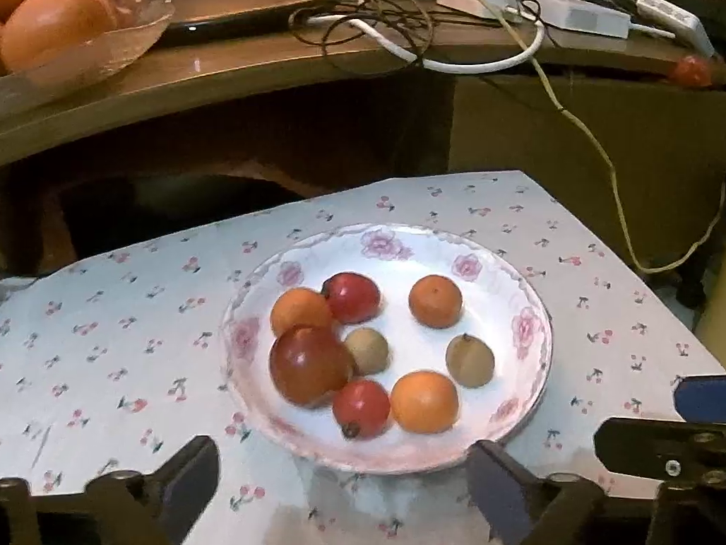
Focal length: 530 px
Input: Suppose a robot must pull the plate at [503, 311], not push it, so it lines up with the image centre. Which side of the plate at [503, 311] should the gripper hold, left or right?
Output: Left.
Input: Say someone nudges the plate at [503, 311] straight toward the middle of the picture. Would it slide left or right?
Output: Left.
